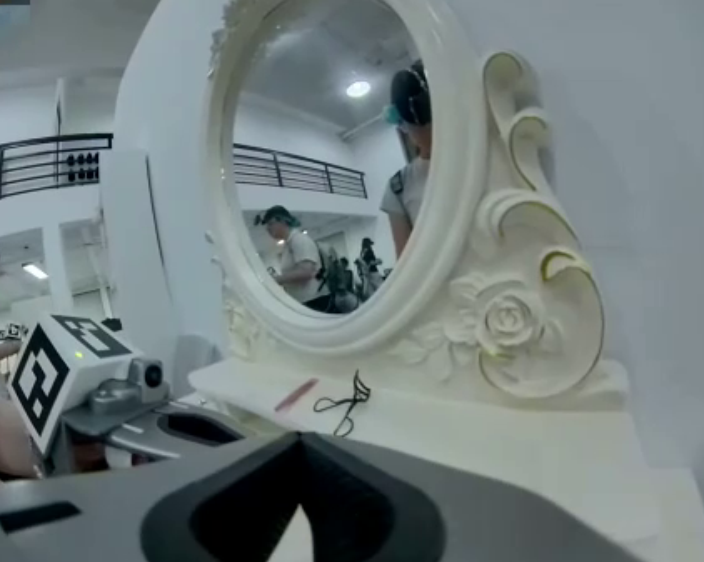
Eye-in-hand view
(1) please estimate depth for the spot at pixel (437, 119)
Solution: 0.219 meters, roughly.
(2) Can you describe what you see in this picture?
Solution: A white vanity with an ornate oval mirror holds a thin pink item and a black eyelash curler, while people wearing headgear are reflected in the glass and a gripper is in the foreground.
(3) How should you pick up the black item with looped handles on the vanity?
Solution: Grip it gently by its handles so that you don't bend its thin metal frame.
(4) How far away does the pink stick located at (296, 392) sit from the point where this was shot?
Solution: The depth is 0.334 meters.
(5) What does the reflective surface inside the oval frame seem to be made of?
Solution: Mirrored glass
